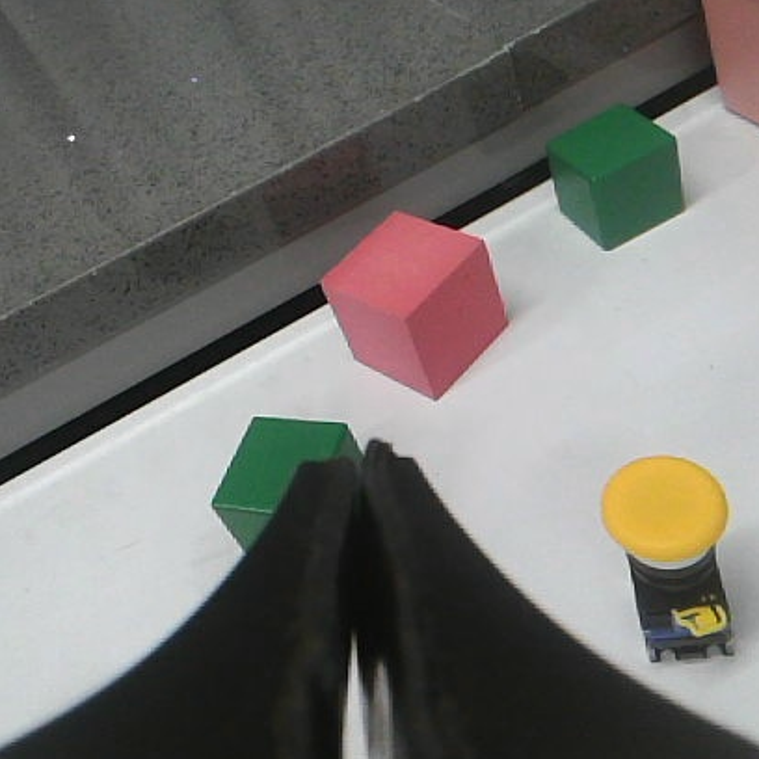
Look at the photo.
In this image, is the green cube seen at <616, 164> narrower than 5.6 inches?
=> Yes.
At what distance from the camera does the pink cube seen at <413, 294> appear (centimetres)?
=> 41.7 centimetres.
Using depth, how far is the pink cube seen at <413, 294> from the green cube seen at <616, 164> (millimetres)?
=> 129 millimetres.
